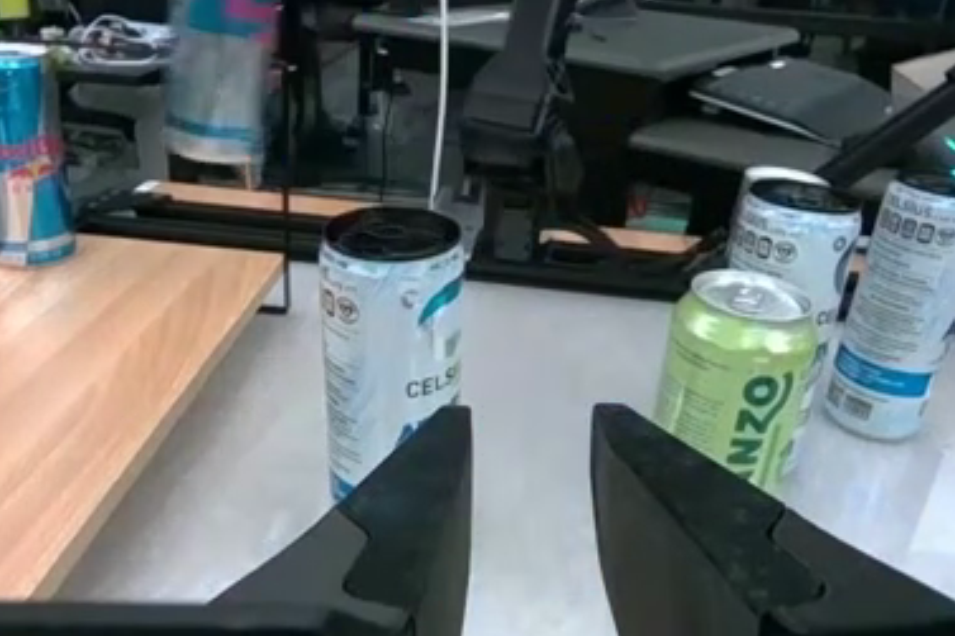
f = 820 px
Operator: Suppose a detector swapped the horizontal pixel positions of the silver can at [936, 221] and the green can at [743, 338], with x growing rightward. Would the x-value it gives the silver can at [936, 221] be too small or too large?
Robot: too small
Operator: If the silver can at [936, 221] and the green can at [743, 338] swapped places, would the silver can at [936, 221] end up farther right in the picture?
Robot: no
